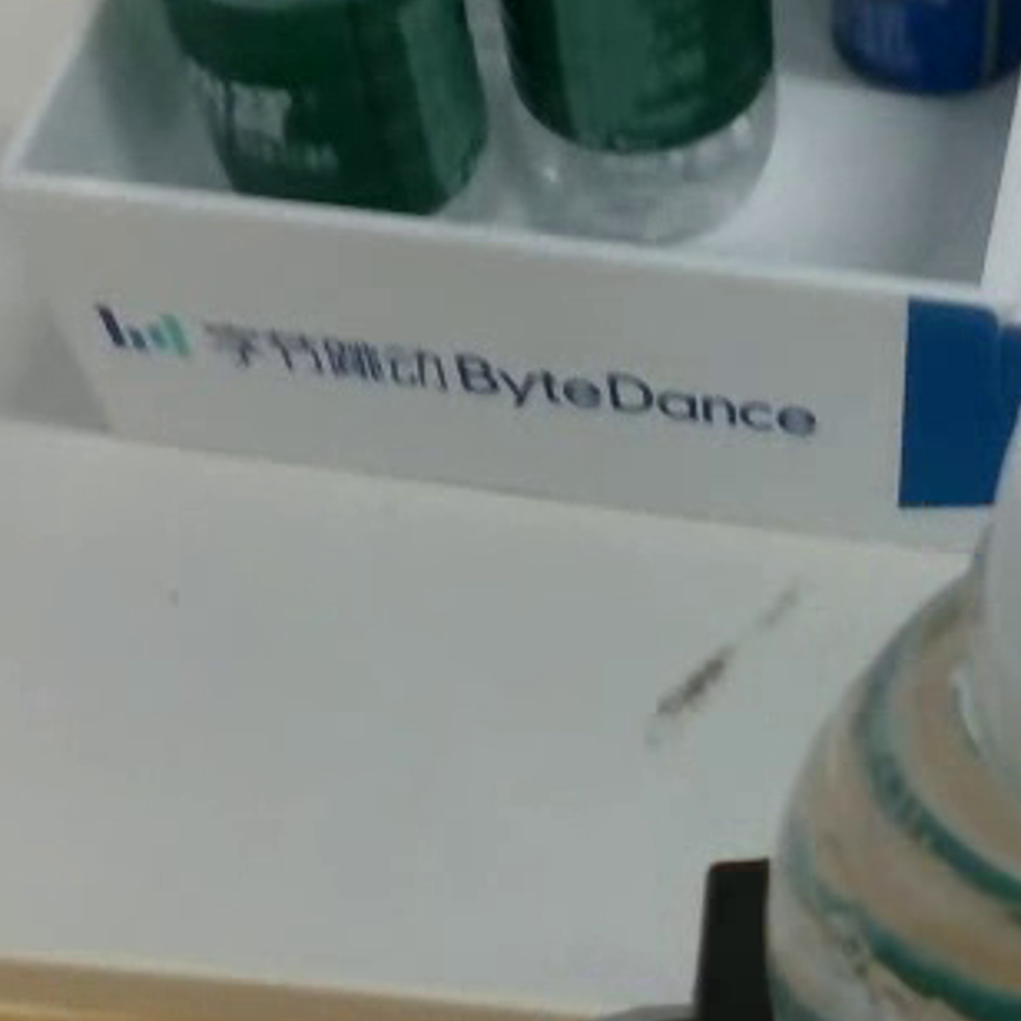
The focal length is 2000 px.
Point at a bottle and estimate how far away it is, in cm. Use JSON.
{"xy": [638, 14], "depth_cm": 41.2}
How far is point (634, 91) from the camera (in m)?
0.43
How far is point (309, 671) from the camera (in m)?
0.42
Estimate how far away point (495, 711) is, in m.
0.41
